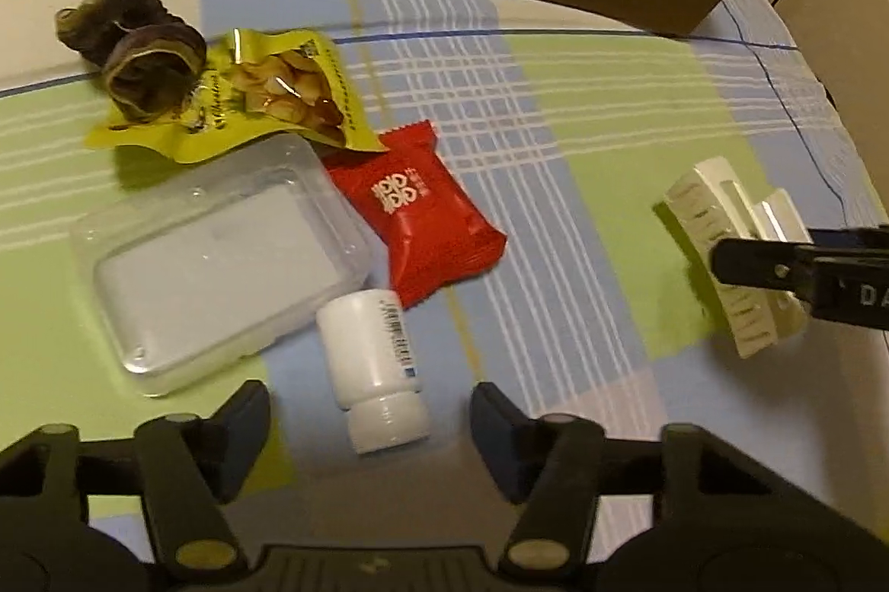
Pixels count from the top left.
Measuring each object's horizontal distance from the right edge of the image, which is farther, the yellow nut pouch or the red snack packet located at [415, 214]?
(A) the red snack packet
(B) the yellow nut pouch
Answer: (B) the yellow nut pouch
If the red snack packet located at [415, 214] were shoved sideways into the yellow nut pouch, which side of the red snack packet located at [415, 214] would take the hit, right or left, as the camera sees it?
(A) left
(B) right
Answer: (A) left
